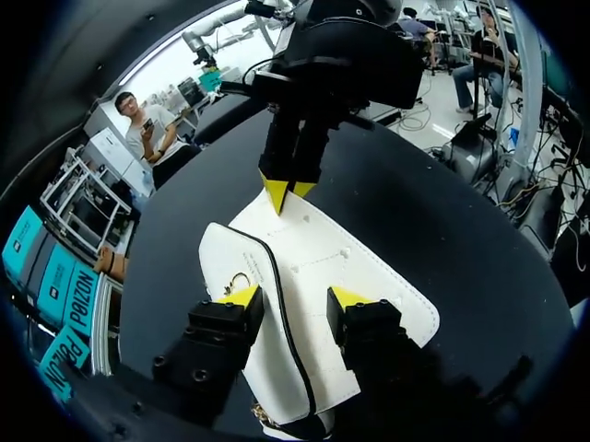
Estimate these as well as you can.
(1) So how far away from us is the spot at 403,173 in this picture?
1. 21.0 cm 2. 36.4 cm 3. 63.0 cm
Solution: 1
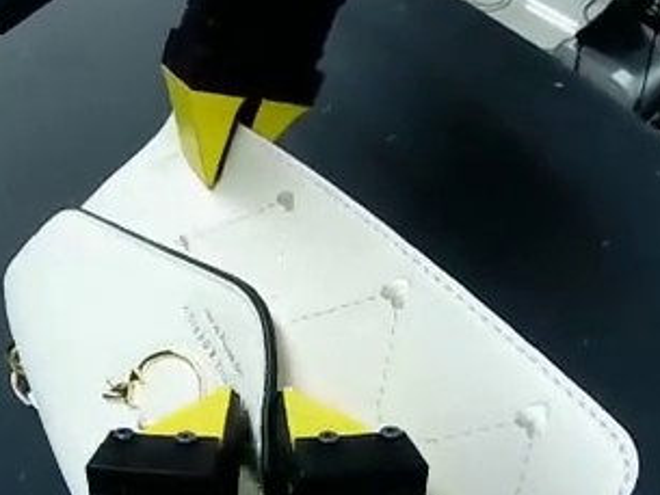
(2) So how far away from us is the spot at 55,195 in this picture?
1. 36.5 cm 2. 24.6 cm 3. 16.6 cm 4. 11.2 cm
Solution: 2
